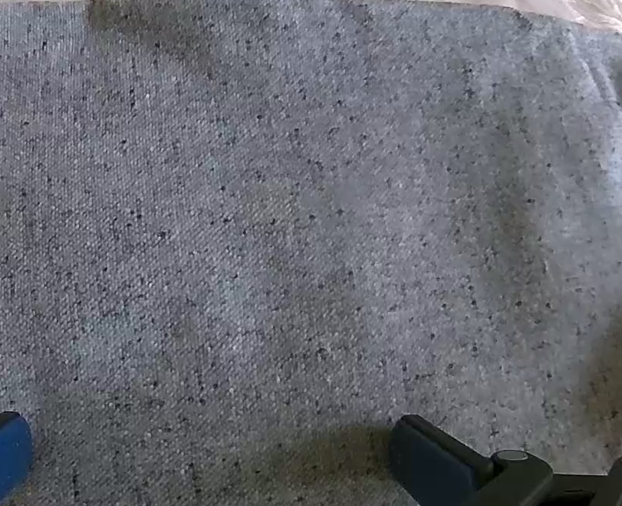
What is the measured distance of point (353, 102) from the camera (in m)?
0.17

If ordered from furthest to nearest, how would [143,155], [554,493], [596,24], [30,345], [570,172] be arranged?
[596,24] > [570,172] > [143,155] > [30,345] > [554,493]

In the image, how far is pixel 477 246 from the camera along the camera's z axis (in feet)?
0.55

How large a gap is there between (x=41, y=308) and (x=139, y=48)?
0.282 ft

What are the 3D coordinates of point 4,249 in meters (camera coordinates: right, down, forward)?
(-0.081, -0.002, 0.136)

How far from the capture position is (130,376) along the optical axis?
13.3 cm

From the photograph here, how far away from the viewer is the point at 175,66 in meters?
0.17

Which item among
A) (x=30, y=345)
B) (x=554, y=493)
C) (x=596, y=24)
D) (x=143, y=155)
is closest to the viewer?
(x=554, y=493)

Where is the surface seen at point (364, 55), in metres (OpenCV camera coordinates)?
(0.019, -0.064, 0.180)

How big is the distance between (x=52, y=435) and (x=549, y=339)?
14.4 cm

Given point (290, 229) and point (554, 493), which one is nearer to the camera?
point (554, 493)

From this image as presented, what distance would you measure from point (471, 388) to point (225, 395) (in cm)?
6.8

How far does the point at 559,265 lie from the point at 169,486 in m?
0.13

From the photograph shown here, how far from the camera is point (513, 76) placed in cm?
19.1

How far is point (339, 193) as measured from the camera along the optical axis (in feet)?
0.54

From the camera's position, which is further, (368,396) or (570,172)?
(570,172)

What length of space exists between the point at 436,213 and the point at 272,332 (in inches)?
2.44

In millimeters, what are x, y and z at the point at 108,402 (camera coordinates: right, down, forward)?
(-49, 37, 130)

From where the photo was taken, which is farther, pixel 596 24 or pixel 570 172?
pixel 596 24

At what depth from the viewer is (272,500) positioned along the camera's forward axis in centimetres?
13.2

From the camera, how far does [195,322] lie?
0.466ft

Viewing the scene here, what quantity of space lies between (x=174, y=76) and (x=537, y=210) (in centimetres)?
12.1

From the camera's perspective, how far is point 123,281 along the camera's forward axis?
141 millimetres
